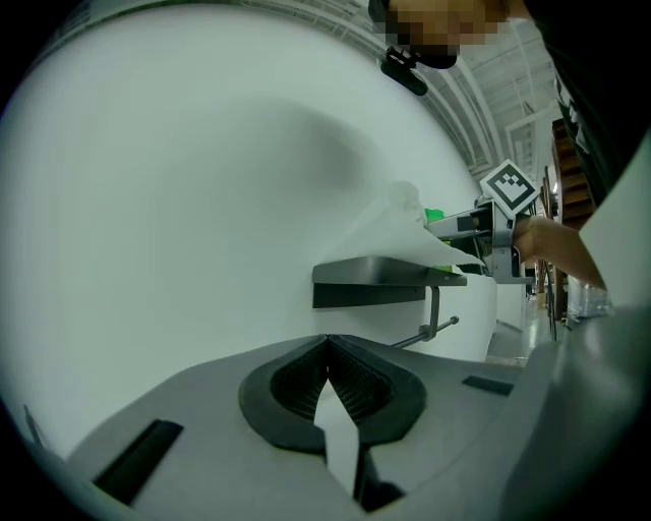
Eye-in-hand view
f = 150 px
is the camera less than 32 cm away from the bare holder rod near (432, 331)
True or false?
true
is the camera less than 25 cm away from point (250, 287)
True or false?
true
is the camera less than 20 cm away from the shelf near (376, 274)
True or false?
true
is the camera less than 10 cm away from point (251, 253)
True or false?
false
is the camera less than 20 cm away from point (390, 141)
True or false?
false
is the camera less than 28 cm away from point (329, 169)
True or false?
true
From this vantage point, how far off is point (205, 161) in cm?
approx. 12.8 cm
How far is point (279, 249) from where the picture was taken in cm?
approx. 16.4 cm
